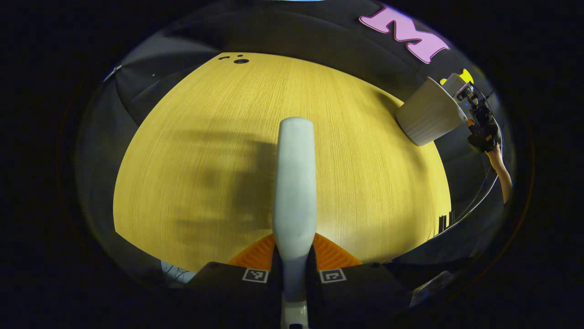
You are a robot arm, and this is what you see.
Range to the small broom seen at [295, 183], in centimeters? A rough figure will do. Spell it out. Twelve centimetres
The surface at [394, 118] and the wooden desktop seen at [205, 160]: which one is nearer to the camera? The wooden desktop seen at [205, 160]
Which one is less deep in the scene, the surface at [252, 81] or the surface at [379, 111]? The surface at [252, 81]
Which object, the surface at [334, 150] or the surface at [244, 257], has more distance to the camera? The surface at [334, 150]
